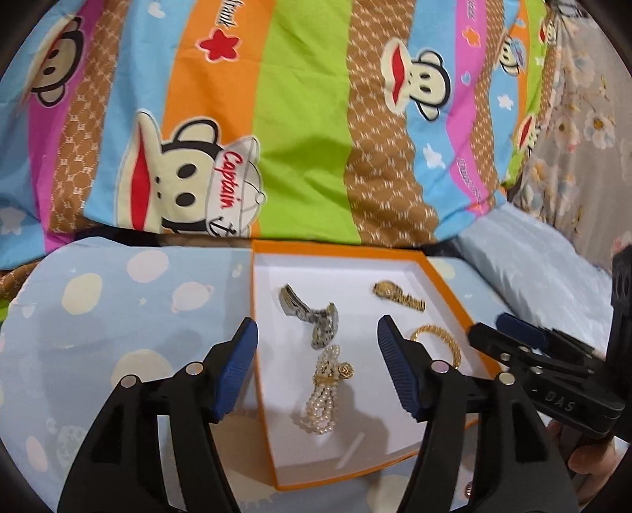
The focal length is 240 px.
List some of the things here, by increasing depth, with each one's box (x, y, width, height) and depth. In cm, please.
1. white pearl bracelet: [303, 344, 51, 90]; 13.8 cm
2. gold bangle: [412, 324, 49, 45]; 21.9 cm

